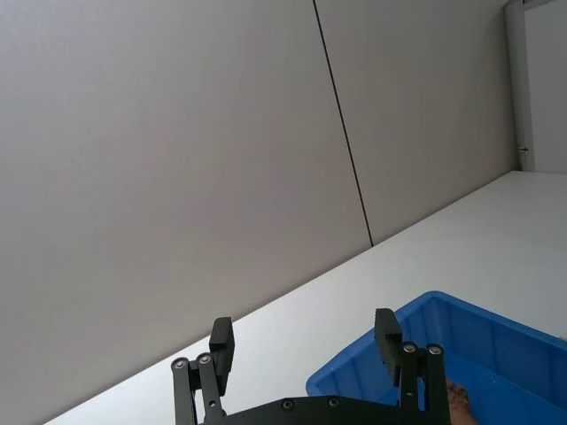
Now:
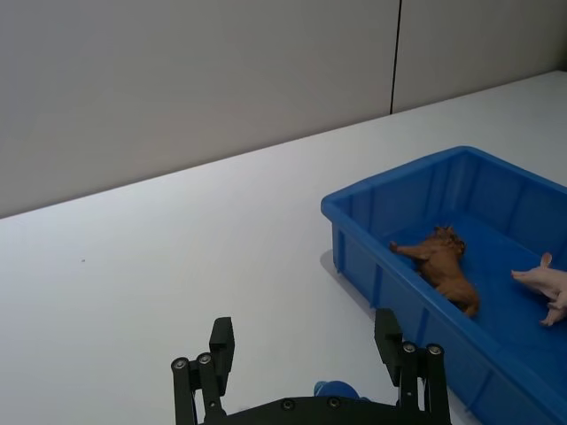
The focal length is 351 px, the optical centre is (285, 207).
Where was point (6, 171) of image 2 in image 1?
[21, 392]
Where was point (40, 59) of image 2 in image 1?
[53, 286]
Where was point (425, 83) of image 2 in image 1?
[395, 212]
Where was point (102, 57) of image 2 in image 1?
[104, 270]
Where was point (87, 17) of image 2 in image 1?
[90, 243]
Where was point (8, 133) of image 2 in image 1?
[24, 356]
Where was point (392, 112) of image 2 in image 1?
[372, 243]
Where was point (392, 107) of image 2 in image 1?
[371, 240]
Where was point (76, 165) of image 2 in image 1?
[87, 369]
